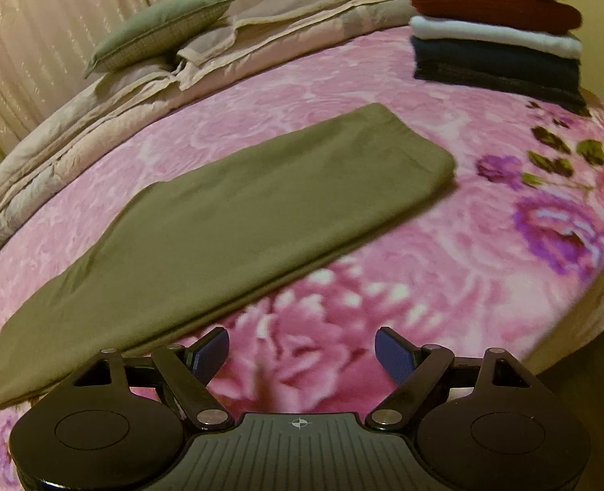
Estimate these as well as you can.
<question>Next, the distance between the surface at [213, 239] and the surface at [469, 362]. Measure in m.</question>
<answer>approximately 0.219 m</answer>
<question>What is the distance between the camera and the surface at [296, 367] (m)?</question>
<answer>approximately 0.174 m</answer>
<question>Looking at this photo, what's the depth of the surface at [133, 397] (m)?</question>
<answer>approximately 0.057 m</answer>
<question>Of the surface at [213, 239] and the surface at [447, 134], which has the smaller depth?</question>
<answer>the surface at [213, 239]</answer>
<question>The surface at [469, 362] — depth (m)?</question>
<answer>approximately 0.082 m</answer>
<question>Let me know the depth of the surface at [414, 382]. Measure in m.</question>
<answer>approximately 0.070 m</answer>
